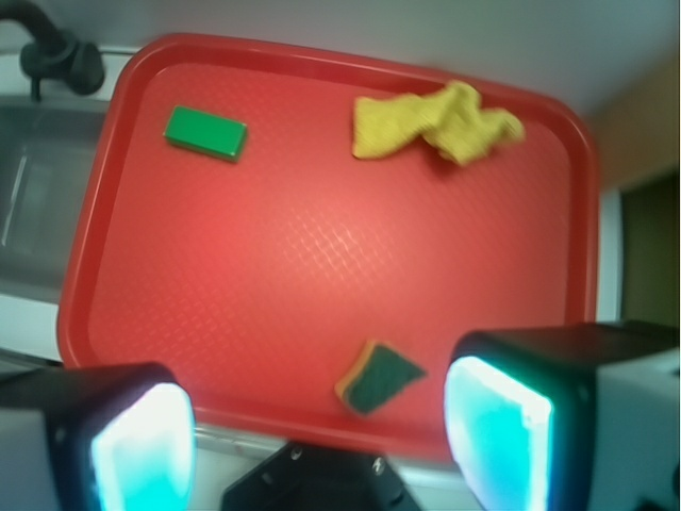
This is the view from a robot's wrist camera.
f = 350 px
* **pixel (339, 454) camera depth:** 0.248 metres.
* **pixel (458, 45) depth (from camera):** 0.266 metres.
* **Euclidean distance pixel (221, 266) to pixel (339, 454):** 0.163 metres.
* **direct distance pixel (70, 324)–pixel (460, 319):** 0.296 metres.
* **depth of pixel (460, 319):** 0.273 metres.
